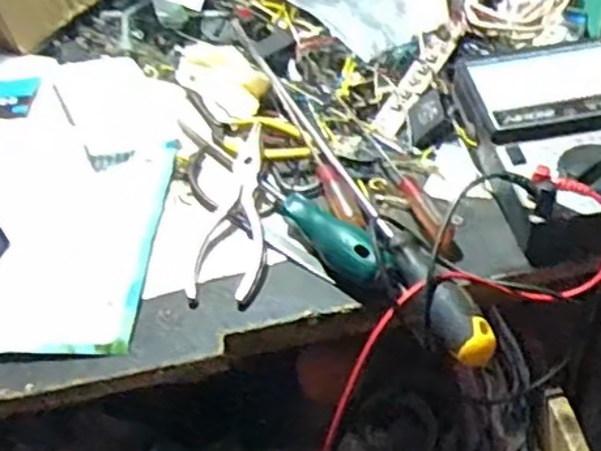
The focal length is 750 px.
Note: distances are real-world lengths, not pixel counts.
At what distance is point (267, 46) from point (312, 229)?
0.730 feet

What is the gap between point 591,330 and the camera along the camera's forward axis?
0.56 metres

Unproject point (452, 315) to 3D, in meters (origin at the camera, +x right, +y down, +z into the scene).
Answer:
(0.086, 0.051, 0.423)

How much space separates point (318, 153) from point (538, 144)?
15.0 cm

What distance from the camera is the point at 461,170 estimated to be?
51.9cm

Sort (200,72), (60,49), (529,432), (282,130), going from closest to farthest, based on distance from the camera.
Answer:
1. (529,432)
2. (282,130)
3. (200,72)
4. (60,49)

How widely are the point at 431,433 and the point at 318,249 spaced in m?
0.17

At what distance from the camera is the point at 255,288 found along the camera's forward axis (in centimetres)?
46.3

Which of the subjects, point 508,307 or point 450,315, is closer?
point 450,315

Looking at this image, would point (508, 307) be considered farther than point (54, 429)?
Yes

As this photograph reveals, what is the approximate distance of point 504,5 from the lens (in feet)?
2.13

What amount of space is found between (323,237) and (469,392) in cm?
17.7

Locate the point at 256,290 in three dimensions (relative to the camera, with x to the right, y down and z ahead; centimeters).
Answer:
(-2.7, 4.0, 46.4)

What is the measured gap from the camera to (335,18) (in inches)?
24.19

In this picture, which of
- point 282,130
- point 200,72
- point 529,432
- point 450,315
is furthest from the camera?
point 200,72

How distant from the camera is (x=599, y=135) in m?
0.48

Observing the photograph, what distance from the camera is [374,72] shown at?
60.2cm

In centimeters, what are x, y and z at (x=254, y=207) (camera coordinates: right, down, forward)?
(-3.1, -1.2, 50.7)

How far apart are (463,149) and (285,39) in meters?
0.19

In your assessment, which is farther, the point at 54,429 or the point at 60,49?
the point at 60,49

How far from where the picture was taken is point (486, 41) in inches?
24.23

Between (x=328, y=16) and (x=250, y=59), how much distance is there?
73mm

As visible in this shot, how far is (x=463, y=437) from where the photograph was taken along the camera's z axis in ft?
1.78
